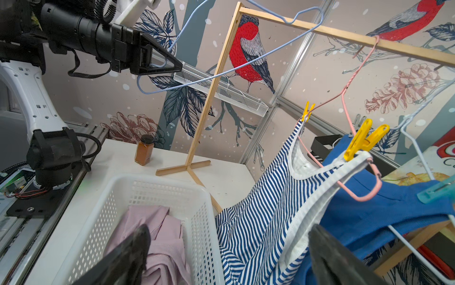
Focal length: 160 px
The yellow clothespin at (362, 143) is located 20.4 centimeters from the end effector's fingertips.
